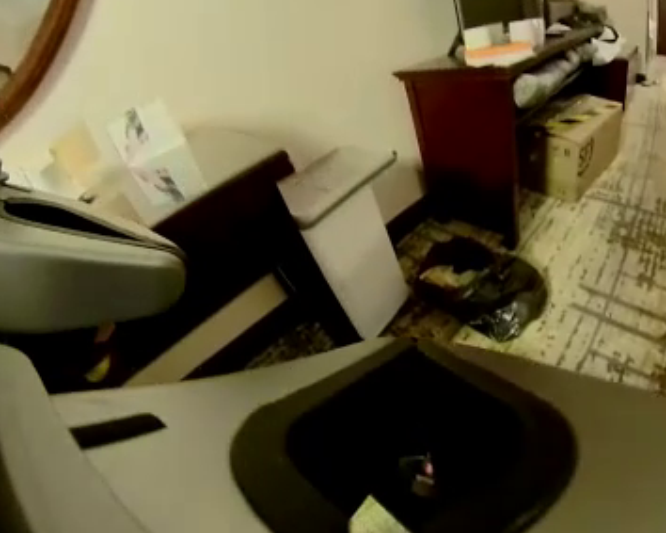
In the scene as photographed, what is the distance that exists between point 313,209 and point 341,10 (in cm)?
66.0

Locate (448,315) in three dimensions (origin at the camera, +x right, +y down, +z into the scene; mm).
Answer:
(369, 173, 898)

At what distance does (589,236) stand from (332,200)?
1.00m

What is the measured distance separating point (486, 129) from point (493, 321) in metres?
0.59

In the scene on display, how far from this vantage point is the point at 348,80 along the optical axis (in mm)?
786

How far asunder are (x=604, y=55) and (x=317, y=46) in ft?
6.21

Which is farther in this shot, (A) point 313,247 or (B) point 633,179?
(B) point 633,179

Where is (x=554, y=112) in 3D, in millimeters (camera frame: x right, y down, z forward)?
(1008, -683, 914)

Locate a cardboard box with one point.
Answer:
[580,140]

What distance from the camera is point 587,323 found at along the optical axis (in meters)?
0.65

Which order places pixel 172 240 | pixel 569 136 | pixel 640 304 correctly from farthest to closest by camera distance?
pixel 569 136 > pixel 640 304 > pixel 172 240

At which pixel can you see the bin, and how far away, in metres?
(476, 279), 0.696 metres

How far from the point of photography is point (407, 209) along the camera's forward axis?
118.9 centimetres

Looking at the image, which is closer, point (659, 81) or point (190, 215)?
point (190, 215)

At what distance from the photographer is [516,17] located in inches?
28.95

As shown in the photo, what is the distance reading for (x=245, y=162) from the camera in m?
0.30

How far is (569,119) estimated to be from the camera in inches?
33.35

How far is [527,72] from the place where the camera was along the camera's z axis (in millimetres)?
575

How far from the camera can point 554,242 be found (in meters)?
0.88
